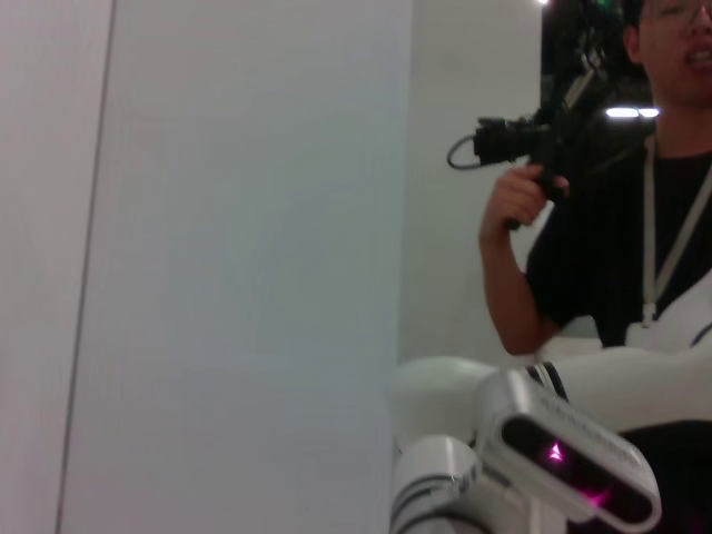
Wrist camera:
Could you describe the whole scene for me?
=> A large, plain pale panel with a thin dark vertical line fills much of the left side. On the right, someone wearing glasses, a black top and a light lanyard grips a black device with a cable. In front of them are white robotic parts, including a rounded bar-shaped unit with a dark face and pinkish glowing spots.
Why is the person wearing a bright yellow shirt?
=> The shirt is actually black.
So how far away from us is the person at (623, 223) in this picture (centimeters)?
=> 86.8 cm
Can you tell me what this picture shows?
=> A person in dark clothing with a lanyard holds a handheld device beside white robotic equipment and a large pale panel.
